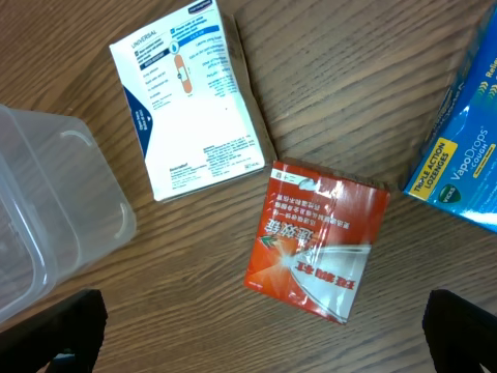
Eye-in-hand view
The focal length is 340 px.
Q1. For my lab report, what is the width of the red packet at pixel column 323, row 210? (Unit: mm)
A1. Around 67mm across.

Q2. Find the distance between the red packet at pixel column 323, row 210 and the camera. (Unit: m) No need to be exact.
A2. Looks like 0.20m.

